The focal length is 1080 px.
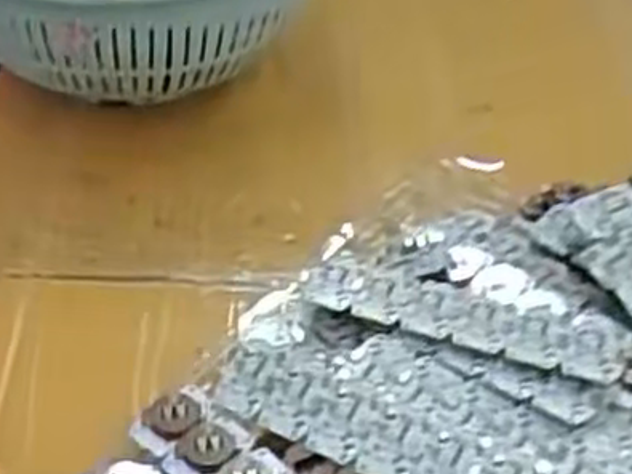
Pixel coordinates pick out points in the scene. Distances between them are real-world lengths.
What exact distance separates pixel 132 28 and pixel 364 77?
163mm

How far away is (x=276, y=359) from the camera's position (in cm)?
38.1

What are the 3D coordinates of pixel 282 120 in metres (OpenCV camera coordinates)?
(-0.021, -0.065, 0.619)

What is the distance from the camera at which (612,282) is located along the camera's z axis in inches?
16.16

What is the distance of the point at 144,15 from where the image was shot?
46.2 centimetres

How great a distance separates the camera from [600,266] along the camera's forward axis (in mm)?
416

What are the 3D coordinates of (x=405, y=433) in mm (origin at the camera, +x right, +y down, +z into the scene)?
(28, 64, 361)

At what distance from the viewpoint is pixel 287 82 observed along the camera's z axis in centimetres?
60.3

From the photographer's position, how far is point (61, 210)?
0.625 m

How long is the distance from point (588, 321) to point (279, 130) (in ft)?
0.872

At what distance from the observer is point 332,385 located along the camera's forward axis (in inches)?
14.73

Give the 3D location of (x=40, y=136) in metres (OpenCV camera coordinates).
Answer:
(-0.153, -0.056, 0.592)

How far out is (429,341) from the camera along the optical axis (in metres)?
0.393

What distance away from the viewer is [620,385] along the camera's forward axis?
38.1 cm

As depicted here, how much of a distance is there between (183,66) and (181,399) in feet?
0.619
